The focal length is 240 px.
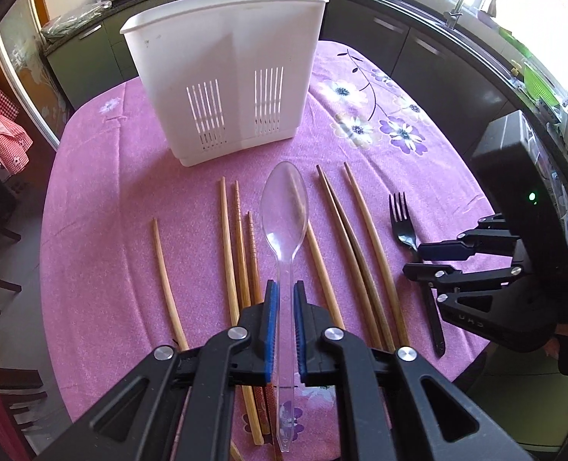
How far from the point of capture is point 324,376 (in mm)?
62

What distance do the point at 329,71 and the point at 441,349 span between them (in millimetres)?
413

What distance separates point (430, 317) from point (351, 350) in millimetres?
168

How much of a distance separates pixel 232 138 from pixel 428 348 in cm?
27.5

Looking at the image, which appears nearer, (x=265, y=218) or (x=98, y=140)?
(x=265, y=218)

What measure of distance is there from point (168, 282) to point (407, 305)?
8.32 inches

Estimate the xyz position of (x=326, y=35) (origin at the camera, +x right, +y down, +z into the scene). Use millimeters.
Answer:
(196, -890, 792)

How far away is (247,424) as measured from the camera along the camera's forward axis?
0.139m

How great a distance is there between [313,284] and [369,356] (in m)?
0.124

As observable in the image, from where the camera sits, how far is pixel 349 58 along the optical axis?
351mm

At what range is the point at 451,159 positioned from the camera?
26.5 cm

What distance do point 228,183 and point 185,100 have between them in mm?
92

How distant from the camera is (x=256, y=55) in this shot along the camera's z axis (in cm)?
13.6

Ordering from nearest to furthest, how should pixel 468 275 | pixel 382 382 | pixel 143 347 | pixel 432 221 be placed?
pixel 382 382, pixel 468 275, pixel 143 347, pixel 432 221

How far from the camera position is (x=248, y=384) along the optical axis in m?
0.062

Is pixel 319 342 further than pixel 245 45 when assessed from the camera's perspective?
No

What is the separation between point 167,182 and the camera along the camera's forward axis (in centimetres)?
21.7

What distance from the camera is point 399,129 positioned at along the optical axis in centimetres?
27.5

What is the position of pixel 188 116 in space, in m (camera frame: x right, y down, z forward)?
(-0.078, -0.093, 0.165)

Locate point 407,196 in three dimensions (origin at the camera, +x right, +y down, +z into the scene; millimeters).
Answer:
(134, -37, 230)

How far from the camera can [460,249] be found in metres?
0.156

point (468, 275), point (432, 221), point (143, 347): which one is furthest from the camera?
point (432, 221)

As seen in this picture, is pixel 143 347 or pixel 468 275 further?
pixel 143 347
